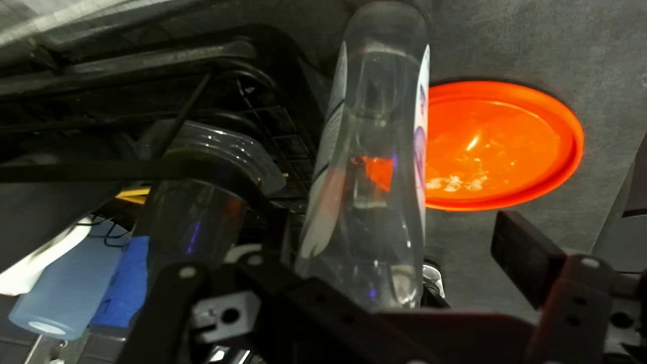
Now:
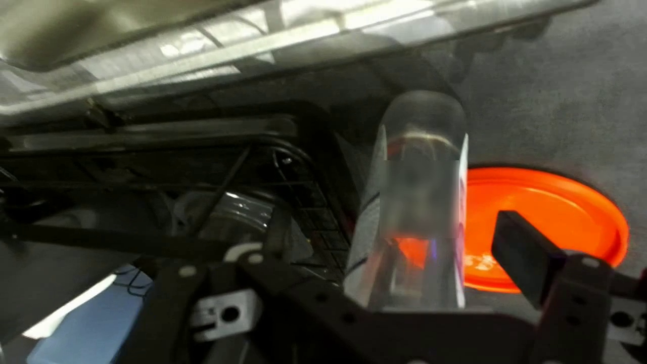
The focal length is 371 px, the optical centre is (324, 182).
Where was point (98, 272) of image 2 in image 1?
[67, 216]
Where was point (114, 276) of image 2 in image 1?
[87, 228]
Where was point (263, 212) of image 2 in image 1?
[233, 143]
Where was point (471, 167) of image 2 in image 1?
[433, 83]
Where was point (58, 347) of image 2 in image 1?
[40, 303]
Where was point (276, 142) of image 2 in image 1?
[236, 64]
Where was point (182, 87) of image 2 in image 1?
[129, 17]
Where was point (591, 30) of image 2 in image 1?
out of view
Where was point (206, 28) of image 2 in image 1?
out of view
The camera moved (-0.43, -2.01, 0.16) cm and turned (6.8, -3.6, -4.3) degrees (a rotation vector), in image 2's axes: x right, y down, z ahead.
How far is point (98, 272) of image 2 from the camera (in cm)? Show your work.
Same point in image 1: (67, 216)
Lens distortion: small
Corrected for the turn = (67, 216) rotated by (-6.8, 3.6, 4.3) degrees = (93, 241)
Disparity in y = 241 - 272 = -31 px
Pixels from centre = 241 - 182 = 59 px
Depth = (focal length × move down - pixels from centre × move ahead) / disparity = (371 × (-2.01) - 59 × 0.16) / (-31) = (-745.71 - 9.44) / (-31) = -755.15 / (-31) = 24.4 cm
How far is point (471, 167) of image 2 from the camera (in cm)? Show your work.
Same point in image 1: (433, 83)
Lens distortion: small
Corrected for the turn = (433, 83) rotated by (-6.8, 3.6, 4.3) degrees = (462, 137)
Disparity in y = 137 - 167 = -30 px
Pixels from centre = 137 - 182 = -45 px
Depth = (focal length × move down - pixels from centre × move ahead) / disparity = (371 × (-2.01) - (-45) × 0.16) / (-30) = (-745.71 - (-7.2)) / (-30) = -738.51 / (-30) = 24.6 cm
